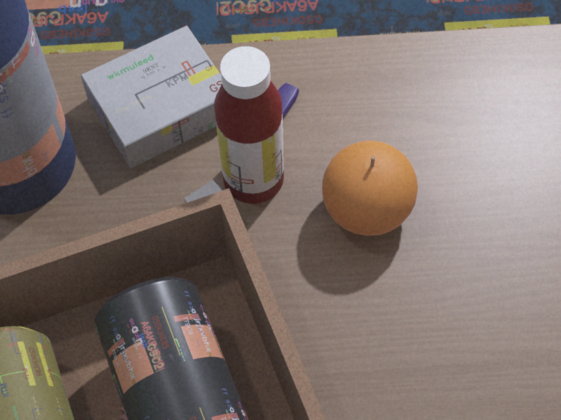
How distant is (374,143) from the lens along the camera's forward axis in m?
0.733

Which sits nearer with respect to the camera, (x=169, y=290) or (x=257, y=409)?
(x=169, y=290)

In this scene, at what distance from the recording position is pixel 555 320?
2.384ft

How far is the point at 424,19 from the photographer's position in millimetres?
1725

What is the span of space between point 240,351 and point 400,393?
10.6cm

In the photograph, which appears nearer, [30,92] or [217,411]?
[217,411]

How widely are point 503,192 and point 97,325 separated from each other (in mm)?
301

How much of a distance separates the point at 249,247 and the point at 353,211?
0.274 feet

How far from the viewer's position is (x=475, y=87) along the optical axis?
81.7 cm

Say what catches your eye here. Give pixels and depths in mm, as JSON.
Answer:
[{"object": "box", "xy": [155, 95], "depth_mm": 780}]

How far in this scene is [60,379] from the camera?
2.190ft

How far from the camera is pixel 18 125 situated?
0.690 meters

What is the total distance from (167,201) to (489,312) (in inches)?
9.24

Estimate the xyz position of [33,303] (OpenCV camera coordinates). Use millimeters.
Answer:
(-159, 60, 707)

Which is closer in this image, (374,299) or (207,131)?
(374,299)

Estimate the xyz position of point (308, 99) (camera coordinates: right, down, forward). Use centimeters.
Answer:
(2.1, -8.2, 81.4)

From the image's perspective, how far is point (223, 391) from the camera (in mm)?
633

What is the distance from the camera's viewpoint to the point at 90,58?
835mm
